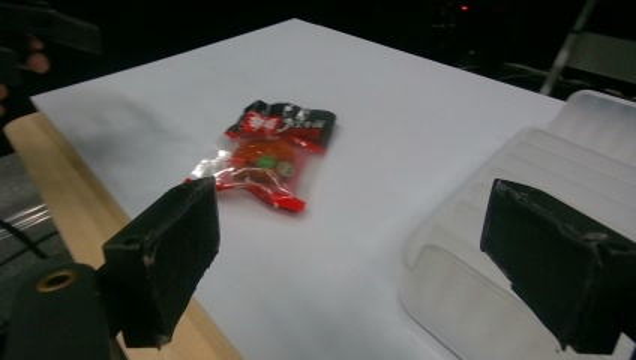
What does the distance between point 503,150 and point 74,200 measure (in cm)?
40.7

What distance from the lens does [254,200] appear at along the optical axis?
304mm

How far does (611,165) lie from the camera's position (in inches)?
9.65

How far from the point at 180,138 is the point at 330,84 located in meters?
0.225

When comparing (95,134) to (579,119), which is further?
(95,134)

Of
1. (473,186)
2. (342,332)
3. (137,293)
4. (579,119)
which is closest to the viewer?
(137,293)

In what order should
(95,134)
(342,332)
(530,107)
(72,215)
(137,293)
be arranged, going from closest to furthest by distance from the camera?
(137,293) < (342,332) < (72,215) < (95,134) < (530,107)

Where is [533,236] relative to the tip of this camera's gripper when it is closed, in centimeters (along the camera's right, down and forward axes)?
(3.8, 0.6, -4.2)

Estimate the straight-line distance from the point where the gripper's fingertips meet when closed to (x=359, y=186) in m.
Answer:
0.207

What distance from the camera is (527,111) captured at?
41.9cm

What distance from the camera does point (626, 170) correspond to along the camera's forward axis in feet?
0.795

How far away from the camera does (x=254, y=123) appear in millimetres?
373

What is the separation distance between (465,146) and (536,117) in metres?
0.125

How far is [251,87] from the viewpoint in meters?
0.473

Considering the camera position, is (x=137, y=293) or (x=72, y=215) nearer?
(x=137, y=293)

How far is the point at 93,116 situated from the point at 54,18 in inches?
6.40

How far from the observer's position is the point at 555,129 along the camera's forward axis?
28.8 cm

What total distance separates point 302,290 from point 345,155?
0.164m

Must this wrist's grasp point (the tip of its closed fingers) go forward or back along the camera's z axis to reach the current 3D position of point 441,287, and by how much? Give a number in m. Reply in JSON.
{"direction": "forward", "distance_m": 0.056}

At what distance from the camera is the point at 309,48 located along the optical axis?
1.911 feet

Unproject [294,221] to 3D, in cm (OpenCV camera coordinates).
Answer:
(-2.0, 3.6, 28.5)

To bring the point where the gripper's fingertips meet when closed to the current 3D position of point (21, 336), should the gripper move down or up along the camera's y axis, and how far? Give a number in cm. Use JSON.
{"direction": "down", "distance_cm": 1.6}

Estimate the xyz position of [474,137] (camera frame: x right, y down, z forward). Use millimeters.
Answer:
(183, -49, 378)

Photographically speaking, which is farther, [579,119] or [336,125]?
[336,125]

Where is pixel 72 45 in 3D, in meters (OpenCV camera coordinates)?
(-0.221, -0.121, 0.292)

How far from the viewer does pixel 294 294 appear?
234 millimetres

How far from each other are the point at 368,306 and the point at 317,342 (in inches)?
1.69
